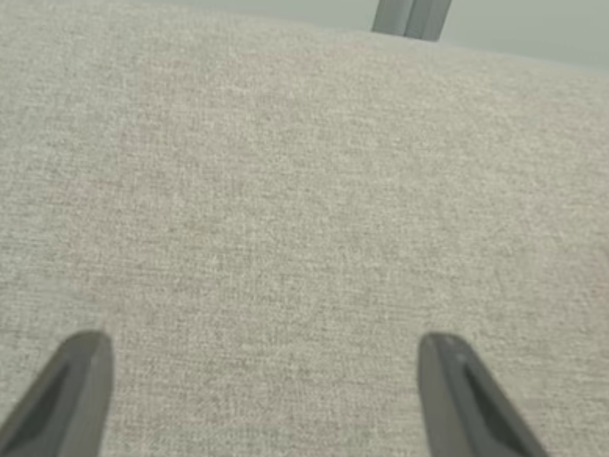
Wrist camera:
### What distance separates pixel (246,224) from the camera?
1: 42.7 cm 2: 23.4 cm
2

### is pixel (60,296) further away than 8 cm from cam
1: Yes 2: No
1

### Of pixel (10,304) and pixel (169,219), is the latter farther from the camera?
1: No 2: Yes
2

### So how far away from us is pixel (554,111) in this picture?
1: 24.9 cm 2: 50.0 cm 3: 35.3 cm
3

